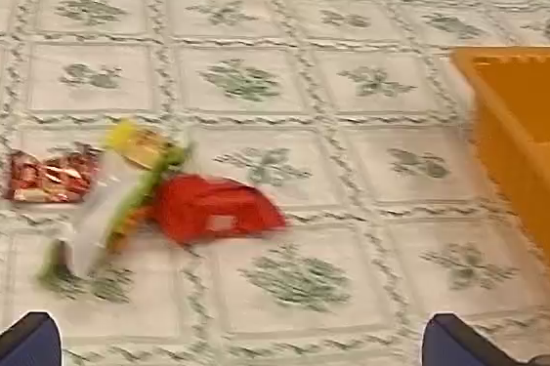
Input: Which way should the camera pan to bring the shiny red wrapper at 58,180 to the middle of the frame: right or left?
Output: left
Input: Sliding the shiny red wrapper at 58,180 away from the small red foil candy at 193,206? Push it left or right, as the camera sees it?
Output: left
